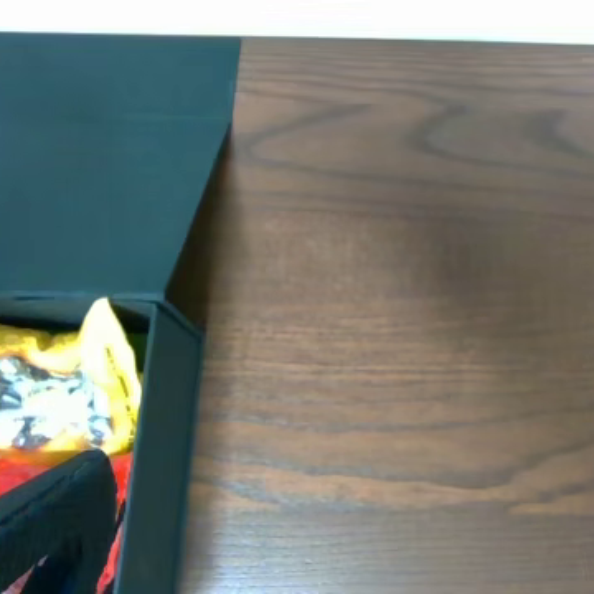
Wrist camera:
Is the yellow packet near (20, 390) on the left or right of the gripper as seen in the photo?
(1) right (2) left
(2)
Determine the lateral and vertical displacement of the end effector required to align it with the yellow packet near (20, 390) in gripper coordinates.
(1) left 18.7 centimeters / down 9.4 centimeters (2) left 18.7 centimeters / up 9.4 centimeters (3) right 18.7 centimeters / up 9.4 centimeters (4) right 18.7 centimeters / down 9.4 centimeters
(1)
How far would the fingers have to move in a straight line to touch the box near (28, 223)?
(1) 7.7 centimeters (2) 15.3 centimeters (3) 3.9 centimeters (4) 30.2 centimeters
(4)
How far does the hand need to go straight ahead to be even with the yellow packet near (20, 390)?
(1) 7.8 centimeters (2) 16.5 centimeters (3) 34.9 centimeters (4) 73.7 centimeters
(2)
